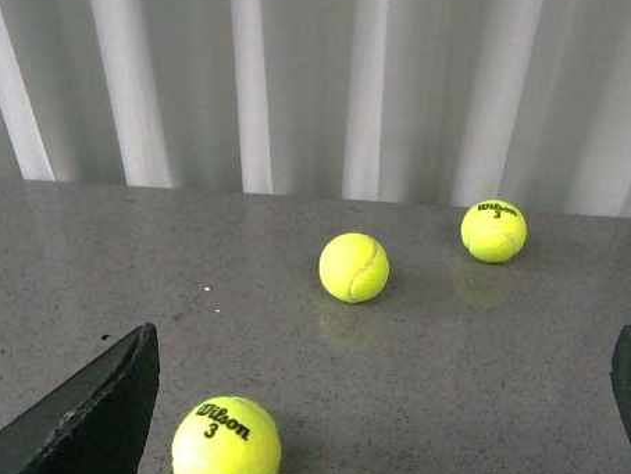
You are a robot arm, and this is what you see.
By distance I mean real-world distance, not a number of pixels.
the spot at (242, 95)–the spot at (154, 82) distance: 10.2 centimetres
camera range to the spot at (559, 362): 47.4 centimetres
depth reading for the yellow ball located at (228, 452): 32.4 centimetres
